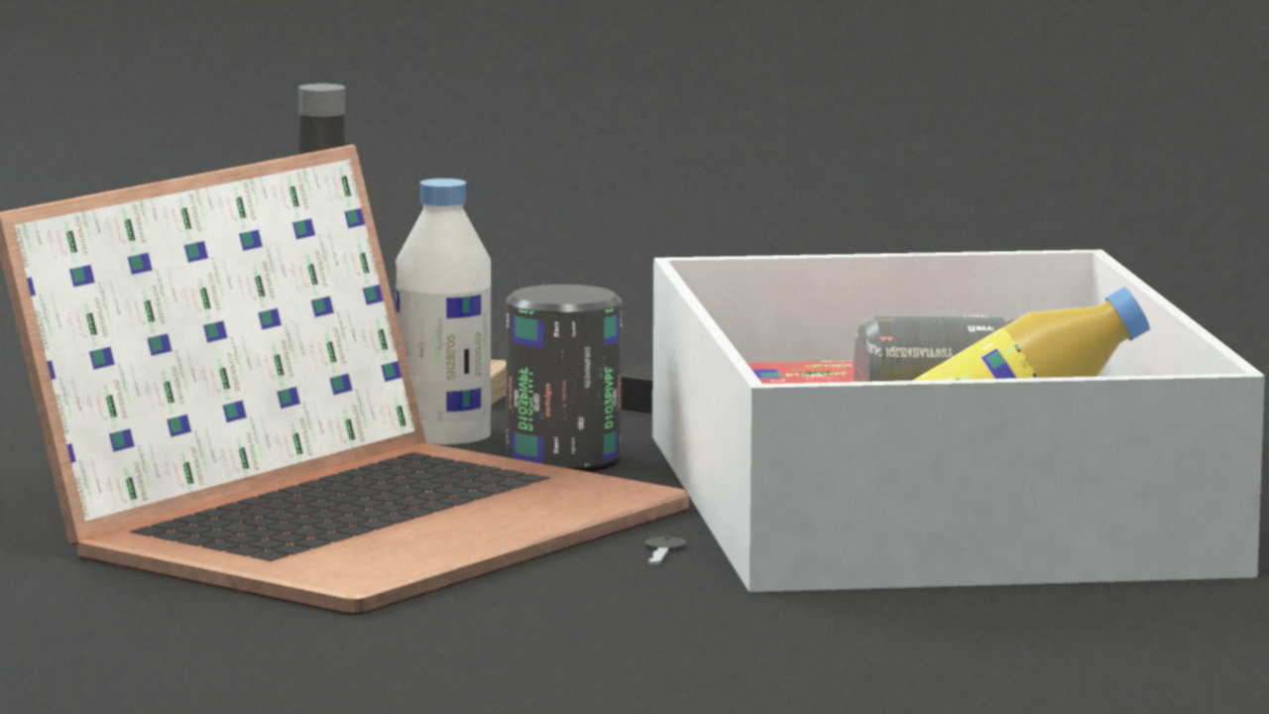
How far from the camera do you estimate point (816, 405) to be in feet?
8.411

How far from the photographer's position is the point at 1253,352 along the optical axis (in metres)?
3.249

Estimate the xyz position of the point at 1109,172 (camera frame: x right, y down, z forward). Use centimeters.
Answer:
(42.5, -16.5, 401.9)

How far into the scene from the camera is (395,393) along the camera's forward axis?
2.879 metres

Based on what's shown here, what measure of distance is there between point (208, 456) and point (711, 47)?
2119 millimetres

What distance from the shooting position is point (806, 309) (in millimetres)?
2958

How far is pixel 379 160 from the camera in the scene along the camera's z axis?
4056 mm

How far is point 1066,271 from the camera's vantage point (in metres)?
2.976

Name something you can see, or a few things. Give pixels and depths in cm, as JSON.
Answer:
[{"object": "can", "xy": [563, 376], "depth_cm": 284.7}, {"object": "key", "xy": [663, 547], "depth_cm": 266.8}]

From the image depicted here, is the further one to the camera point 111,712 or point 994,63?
point 994,63

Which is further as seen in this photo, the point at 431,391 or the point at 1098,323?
the point at 431,391

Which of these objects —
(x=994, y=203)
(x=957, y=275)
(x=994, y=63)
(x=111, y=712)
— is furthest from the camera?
(x=994, y=63)

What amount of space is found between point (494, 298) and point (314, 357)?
0.608 m

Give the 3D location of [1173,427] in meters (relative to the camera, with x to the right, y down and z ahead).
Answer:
(0.311, 0.041, 2.595)

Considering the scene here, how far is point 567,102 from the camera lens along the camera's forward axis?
14.437 feet

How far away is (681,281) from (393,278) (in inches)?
26.55

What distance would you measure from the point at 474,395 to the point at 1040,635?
574 mm

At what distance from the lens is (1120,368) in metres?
2.908
